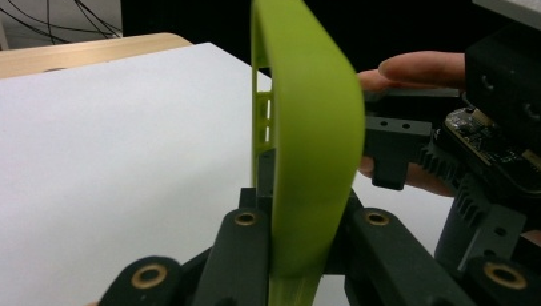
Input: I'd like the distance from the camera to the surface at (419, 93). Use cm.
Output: 14.7cm.
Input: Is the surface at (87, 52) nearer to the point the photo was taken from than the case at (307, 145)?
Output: No.
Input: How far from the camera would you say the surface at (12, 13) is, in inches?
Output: 62.4in.
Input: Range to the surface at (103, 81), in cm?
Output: 34.8cm.
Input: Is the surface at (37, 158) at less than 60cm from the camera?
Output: Yes.
